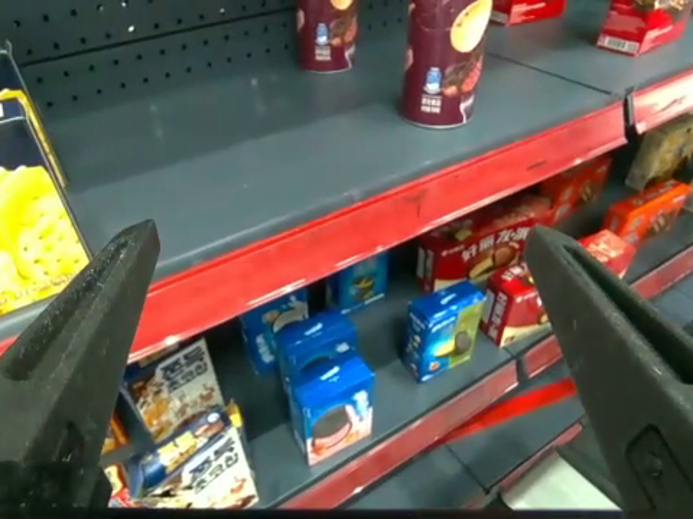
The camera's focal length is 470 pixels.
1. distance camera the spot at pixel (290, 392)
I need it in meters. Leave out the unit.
0.559
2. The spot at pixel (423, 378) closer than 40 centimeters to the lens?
nope
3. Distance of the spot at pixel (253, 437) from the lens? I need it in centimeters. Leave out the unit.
63.1
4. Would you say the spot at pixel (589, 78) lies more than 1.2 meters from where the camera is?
nope
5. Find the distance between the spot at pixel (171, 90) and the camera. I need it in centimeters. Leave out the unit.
50.1
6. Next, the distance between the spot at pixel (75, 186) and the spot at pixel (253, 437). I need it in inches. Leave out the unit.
16.5
